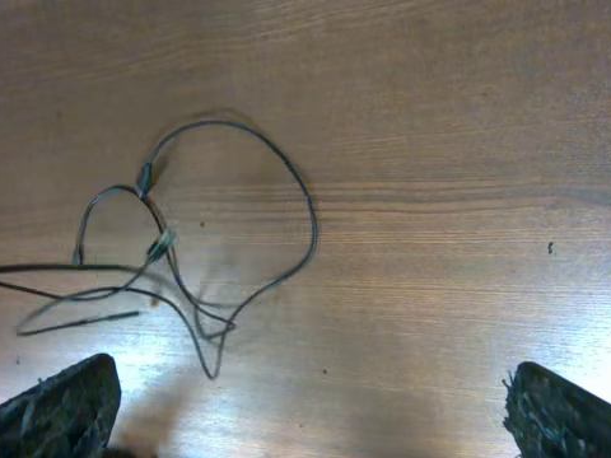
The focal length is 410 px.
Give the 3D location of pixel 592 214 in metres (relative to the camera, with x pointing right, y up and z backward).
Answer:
(0.233, 0.012, -0.326)

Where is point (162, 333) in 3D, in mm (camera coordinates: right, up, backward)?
(-173, -127, -505)

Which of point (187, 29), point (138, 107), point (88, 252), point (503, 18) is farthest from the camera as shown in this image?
point (88, 252)

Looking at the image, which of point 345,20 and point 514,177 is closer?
point 514,177

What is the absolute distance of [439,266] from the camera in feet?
1.233

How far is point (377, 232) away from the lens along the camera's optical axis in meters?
0.391

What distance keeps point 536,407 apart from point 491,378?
0.335 meters

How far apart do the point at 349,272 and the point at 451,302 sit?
99mm

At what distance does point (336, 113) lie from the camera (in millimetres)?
386

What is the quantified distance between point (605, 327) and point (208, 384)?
0.412 meters

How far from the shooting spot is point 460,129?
0.350m

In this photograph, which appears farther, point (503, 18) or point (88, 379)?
point (503, 18)

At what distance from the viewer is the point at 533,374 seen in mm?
85

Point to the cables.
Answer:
[214, 222]

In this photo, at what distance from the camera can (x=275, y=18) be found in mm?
392

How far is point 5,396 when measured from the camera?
24.93 inches

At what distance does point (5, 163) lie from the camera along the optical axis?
55.0 centimetres
